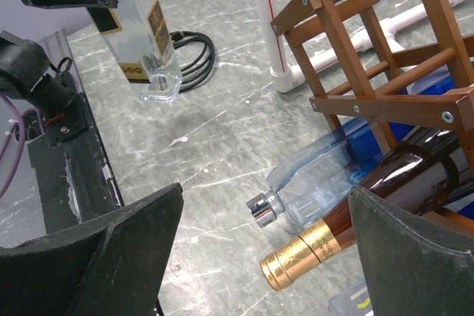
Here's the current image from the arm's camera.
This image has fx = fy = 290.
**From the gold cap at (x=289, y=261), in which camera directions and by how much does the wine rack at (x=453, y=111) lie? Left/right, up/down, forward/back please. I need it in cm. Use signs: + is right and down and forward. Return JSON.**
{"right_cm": 9.0, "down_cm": -10.6, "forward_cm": -5.8}

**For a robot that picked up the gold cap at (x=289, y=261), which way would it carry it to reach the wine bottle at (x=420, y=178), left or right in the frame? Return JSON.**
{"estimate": "right"}

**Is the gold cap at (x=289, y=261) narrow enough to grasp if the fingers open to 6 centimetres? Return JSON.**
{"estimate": true}

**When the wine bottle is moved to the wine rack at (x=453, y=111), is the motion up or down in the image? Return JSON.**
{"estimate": "up"}

